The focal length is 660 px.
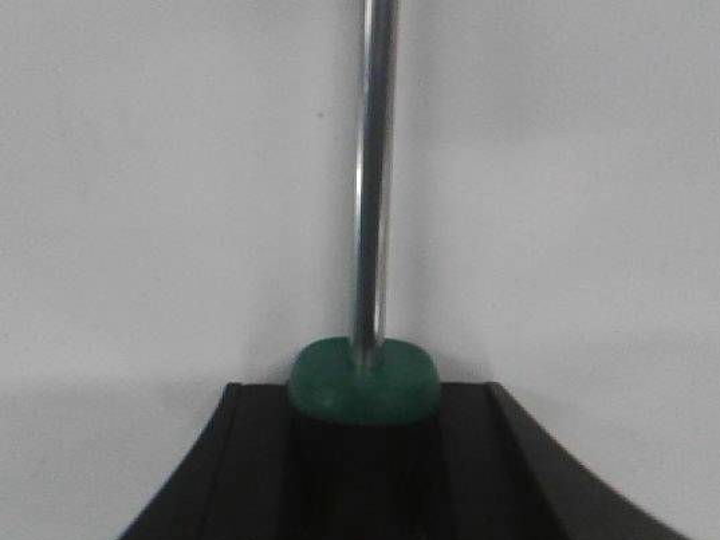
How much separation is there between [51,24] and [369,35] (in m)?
0.059

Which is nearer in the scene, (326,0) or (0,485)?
(326,0)

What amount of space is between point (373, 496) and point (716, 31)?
9.7cm

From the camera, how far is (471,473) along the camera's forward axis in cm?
9.4

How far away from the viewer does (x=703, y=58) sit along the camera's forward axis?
11.6 centimetres

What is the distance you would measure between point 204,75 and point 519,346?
79mm

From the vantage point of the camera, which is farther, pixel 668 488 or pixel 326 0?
pixel 668 488

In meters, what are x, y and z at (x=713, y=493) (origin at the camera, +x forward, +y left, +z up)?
(0.138, -0.072, -0.046)

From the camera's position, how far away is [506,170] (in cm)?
12.3

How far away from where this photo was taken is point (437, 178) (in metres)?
0.124

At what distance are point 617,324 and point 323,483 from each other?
0.064 m

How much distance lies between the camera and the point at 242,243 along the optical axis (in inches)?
5.03

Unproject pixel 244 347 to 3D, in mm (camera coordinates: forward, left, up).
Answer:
(132, 23, -15)

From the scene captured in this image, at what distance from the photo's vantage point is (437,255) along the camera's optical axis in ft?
0.418

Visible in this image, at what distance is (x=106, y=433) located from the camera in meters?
0.136

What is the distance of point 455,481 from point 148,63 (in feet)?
0.291

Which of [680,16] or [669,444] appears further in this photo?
[669,444]

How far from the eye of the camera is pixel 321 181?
0.122 m

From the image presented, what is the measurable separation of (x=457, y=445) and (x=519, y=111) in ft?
0.196

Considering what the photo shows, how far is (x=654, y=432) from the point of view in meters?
0.135

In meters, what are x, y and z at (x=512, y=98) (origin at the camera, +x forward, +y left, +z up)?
(0.119, -0.027, 0.031)
